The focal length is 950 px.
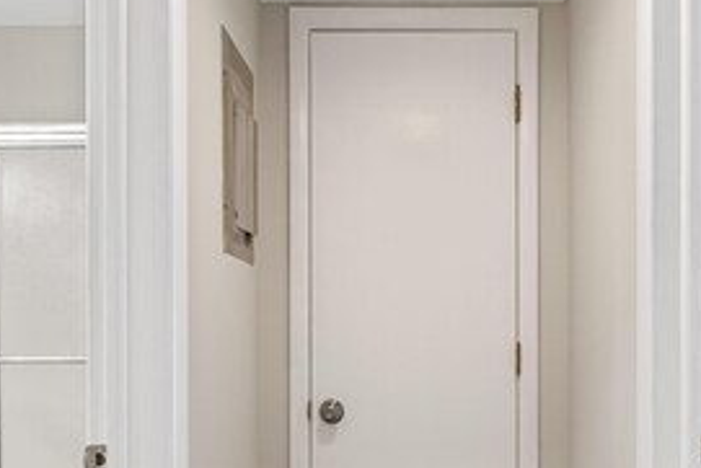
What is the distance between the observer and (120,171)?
190cm

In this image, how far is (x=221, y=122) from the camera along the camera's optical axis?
7.91ft

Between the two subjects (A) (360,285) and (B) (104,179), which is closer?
(B) (104,179)

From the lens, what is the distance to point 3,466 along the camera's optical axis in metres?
3.24

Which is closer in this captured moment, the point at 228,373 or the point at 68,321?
the point at 228,373

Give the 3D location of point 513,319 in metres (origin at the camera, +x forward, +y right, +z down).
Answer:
(2.98, 0.52, 0.27)

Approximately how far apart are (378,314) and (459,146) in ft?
1.95

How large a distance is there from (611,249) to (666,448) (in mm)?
600

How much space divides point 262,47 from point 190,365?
1440 mm

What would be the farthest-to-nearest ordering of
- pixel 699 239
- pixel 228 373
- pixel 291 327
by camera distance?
pixel 291 327, pixel 228 373, pixel 699 239

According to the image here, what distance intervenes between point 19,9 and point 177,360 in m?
1.90

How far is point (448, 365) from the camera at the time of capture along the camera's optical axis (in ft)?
9.77

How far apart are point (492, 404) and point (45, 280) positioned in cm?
158

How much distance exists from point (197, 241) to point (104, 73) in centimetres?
41

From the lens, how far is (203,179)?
85.7 inches

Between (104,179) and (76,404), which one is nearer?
(104,179)

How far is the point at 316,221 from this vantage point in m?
3.05

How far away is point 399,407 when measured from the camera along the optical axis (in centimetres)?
298

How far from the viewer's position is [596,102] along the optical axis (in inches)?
100

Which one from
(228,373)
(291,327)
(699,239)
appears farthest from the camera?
(291,327)

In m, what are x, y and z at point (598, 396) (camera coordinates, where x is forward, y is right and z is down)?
(2.42, 0.65, 0.43)

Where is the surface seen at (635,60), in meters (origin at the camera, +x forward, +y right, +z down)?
(2.09, 0.63, -0.38)

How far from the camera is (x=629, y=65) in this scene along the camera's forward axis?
84.7 inches
